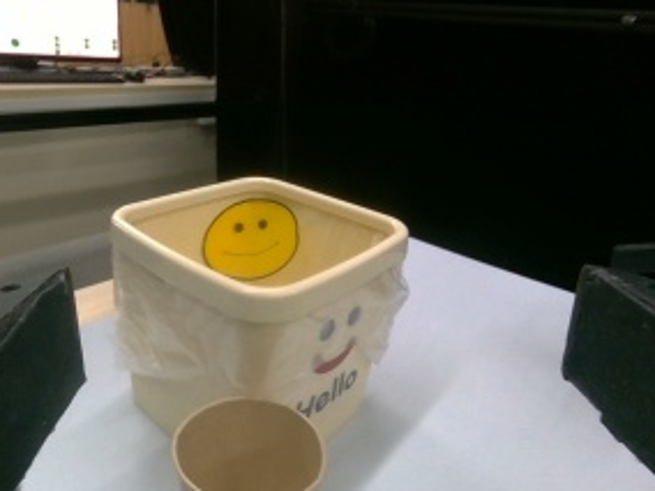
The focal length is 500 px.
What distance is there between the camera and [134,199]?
1663mm

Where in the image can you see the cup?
(247, 464)

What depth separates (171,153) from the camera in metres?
1.723

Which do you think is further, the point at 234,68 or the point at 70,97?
the point at 234,68

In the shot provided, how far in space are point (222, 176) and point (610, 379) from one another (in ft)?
5.258

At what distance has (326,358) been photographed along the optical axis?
0.303 metres

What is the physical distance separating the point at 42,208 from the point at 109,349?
4.059 feet

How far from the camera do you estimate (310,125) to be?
1.553m

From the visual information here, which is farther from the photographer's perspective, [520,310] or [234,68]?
[234,68]

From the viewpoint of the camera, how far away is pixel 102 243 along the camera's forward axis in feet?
5.315

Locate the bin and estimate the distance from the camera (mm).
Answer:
(259,300), 243 mm

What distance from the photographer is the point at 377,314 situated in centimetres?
32.3

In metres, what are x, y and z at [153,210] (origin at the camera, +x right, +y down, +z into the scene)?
(-0.124, -0.025, 0.343)

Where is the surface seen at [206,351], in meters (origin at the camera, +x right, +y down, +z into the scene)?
(-0.067, 0.059, 0.271)

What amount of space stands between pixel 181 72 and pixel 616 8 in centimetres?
140.0

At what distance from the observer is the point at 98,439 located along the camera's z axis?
1.046ft

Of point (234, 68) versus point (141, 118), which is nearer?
point (141, 118)

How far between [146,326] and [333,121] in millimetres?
1280

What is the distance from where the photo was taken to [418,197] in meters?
1.391
